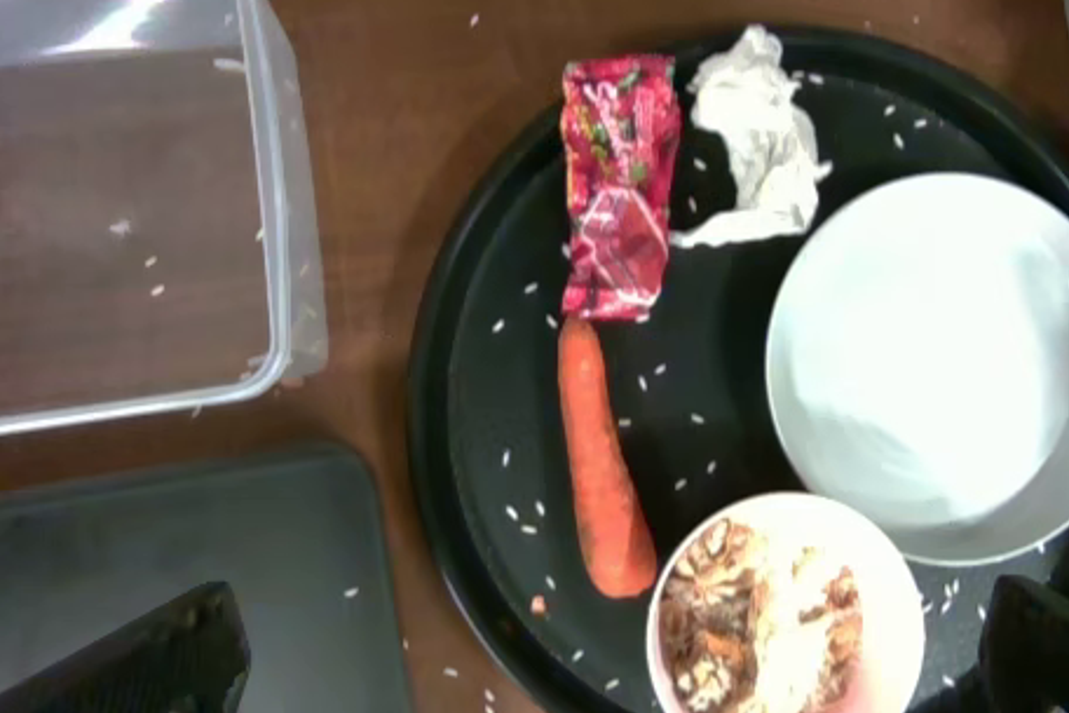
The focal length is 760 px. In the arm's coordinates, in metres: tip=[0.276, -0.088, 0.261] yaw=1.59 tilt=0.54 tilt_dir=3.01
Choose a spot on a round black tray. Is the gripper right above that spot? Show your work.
Round black tray: pixel (486, 411)
Where the gripper would land: (567, 469)
Error right in the picture ≈ -0.039 m
Error up in the picture ≈ 0.026 m
Picture right, in the arm's axes = (cos(yaw), sin(yaw)) = (cos(1.59), sin(1.59)) = (-0.019, 1.000)
Picture up, in the arm's axes = (-sin(yaw), cos(yaw)) = (-1.000, -0.019)
Move = error right × picture right + error up × picture up = -0.039 × (-0.019, 1.000) + 0.026 × (-1.000, -0.019) = (-0.025, -0.039) m
Goal = tip + move = (0.276, -0.088) + (-0.025, -0.039) = (0.251, -0.127) m
Distance to move = √((-0.025)² + (-0.039)²) = 0.046 m
Lined up (within 0.02 m)? 0.046 ≥ 0.02, so no
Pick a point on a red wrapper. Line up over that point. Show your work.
Red wrapper: pixel (622, 113)
Where the gripper would land: (567, 469)
Error right in the picture ≈ 0.023 m
Error up in the picture ≈ 0.166 m
Picture right, in the arm's axes = (cos(yaw), sin(yaw)) = (cos(1.59), sin(1.59)) = (-0.019, 1.000)
Picture up, in the arm's axes = (-sin(yaw), cos(yaw)) = (-1.000, -0.019)
Move = error right × picture right + error up × picture up = 0.023 × (-0.019, 1.000) + 0.166 × (-1.000, -0.019) = (-0.166, 0.020) m
Goal = tip + move = (0.276, -0.088) + (-0.166, 0.020) = (0.110, -0.068) m
Distance to move = √((-0.166)² + 0.020²) = 0.167 m
Lined up to begin with (within 0.02 m)? 0.167 ≥ 0.02, so no
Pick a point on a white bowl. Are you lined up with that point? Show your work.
White bowl: pixel (955, 364)
Where the gripper would land: (567, 469)
Error right in the picture ≈ 0.194 m
Error up in the picture ≈ 0.051 m
Picture right, in the arm's axes = (cos(yaw), sin(yaw)) = (cos(1.59), sin(1.59)) = (-0.019, 1.000)
Picture up, in the arm's axes = (-sin(yaw), cos(yaw)) = (-1.000, -0.019)
Move = error right × picture right + error up × picture up = 0.194 × (-0.019, 1.000) + 0.051 × (-1.000, -0.019) = (-0.055, 0.193) m
Goal = tip + move = (0.276, -0.088) + (-0.055, 0.193) = (0.221, 0.105) m
Distance to move = √((-0.055)² + 0.193²) = 0.201 m
Lined up (within 0.02 m)? 0.201 ≥ 0.02, so no
